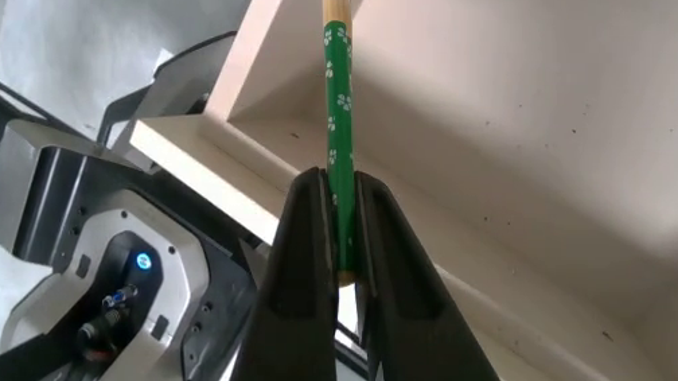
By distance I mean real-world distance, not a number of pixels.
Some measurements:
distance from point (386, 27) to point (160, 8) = 0.662 metres
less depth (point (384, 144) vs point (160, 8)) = point (384, 144)
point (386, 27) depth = 0.381 metres
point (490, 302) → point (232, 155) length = 0.184 metres
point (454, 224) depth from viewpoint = 0.375 metres
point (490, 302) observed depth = 0.268 metres
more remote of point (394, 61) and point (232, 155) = point (394, 61)
